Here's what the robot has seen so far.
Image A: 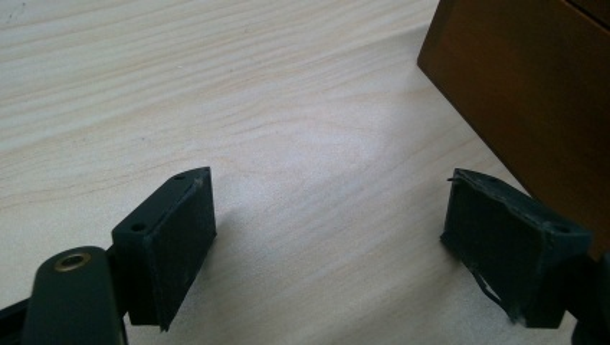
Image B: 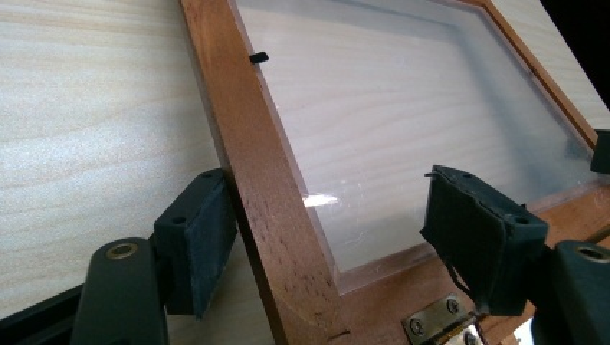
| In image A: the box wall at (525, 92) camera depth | 0.095 m |
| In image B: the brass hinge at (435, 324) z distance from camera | 0.074 m |
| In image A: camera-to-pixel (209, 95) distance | 0.130 m |
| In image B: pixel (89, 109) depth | 0.110 m |
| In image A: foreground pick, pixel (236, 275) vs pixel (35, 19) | pixel (236, 275) |
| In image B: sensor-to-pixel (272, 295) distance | 0.068 m |
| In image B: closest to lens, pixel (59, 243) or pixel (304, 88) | pixel (59, 243) |
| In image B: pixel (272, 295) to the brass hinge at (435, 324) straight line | 0.040 m |
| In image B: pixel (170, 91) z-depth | 0.128 m |
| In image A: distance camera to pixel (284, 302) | 0.091 m |
